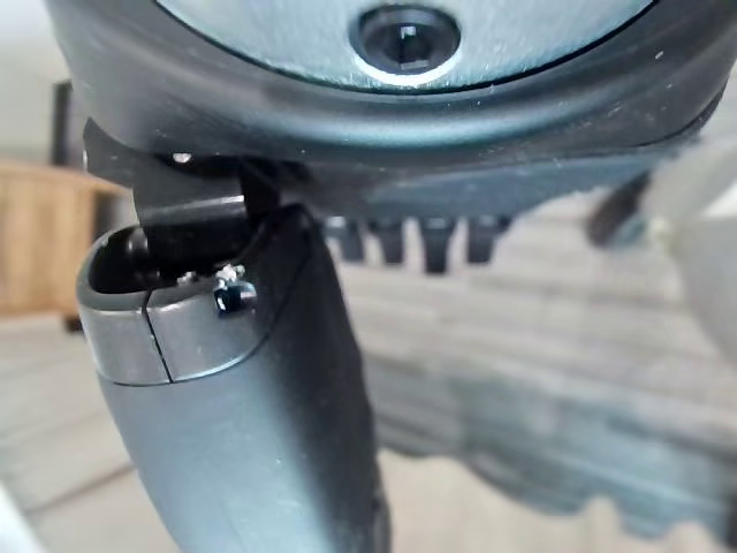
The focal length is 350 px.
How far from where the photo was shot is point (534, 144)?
0.172 feet

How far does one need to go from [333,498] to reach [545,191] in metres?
0.071

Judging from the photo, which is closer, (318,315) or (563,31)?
(563,31)

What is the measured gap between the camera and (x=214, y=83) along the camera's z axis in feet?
0.142

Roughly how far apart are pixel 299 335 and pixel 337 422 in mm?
20

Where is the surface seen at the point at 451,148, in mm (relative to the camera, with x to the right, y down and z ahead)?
(11, -19, 51)

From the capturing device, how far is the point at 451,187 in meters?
0.066

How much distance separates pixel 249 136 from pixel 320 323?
32 millimetres

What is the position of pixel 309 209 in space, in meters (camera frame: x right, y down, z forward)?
(-0.015, -0.016, 0.076)

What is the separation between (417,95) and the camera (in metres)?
0.046

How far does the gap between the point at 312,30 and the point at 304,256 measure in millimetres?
33

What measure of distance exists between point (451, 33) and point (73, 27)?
43mm

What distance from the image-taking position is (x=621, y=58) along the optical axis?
0.143 feet

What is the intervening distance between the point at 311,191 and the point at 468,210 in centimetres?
3.5

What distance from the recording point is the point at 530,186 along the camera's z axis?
0.215 feet

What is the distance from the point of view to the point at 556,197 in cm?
6.9

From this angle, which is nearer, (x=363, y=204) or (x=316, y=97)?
(x=316, y=97)

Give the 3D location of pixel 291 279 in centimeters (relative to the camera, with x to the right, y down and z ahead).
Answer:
(-1.4, 0.0, 5.8)

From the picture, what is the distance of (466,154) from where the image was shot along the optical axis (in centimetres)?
5.3

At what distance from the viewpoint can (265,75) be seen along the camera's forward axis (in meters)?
0.044
